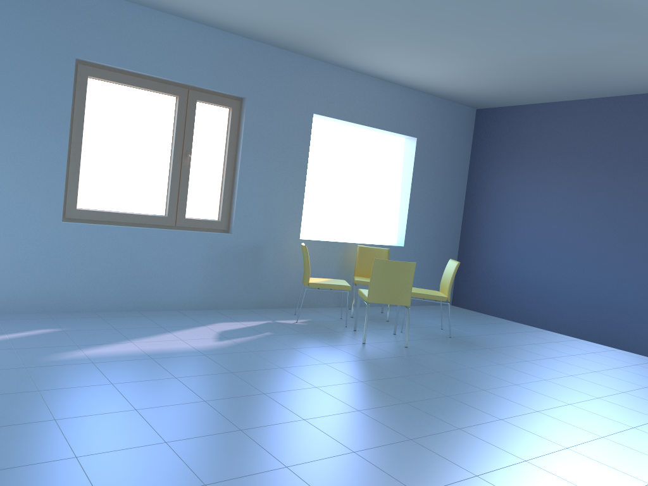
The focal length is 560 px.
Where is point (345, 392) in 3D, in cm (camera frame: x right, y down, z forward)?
(13, 87, 325)

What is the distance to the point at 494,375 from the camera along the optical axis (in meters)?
4.00

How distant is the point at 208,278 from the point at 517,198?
12.0 feet

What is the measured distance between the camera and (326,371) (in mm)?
3631

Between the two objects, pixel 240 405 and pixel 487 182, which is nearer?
pixel 240 405

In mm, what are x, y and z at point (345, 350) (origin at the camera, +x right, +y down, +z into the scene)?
(160, 812, 4248)

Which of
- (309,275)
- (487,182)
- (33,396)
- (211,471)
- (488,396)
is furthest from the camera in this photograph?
(487,182)

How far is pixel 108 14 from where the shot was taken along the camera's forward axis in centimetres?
437

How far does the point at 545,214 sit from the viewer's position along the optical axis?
621 cm

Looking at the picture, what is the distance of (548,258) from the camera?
6.15 m

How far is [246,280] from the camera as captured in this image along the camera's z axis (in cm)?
537

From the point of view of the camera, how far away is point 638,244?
5403 millimetres

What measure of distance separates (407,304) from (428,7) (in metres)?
2.24

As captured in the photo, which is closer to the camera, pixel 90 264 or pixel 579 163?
pixel 90 264

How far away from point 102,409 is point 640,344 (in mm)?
4883

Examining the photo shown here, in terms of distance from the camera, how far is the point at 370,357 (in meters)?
4.12

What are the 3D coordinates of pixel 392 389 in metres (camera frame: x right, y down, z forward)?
(0.41, 0.89, 3.41)

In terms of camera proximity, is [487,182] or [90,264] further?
[487,182]

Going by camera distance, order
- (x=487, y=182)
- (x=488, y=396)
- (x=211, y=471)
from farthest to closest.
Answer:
(x=487, y=182) > (x=488, y=396) > (x=211, y=471)

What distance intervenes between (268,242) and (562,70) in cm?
311

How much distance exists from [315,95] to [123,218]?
87.6 inches

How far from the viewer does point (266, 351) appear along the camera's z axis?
13.0 ft

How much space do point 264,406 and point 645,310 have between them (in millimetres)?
4155
